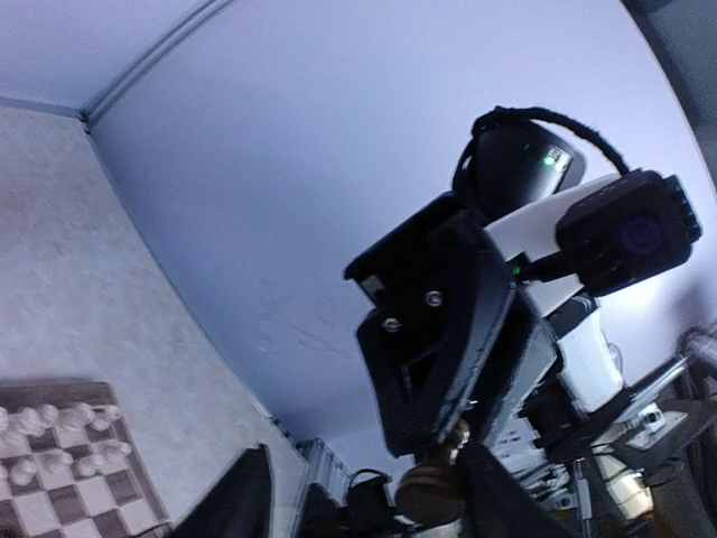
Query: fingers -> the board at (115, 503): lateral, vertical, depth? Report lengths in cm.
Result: left: 20.4 cm / down: 19.6 cm / forward: 7.4 cm
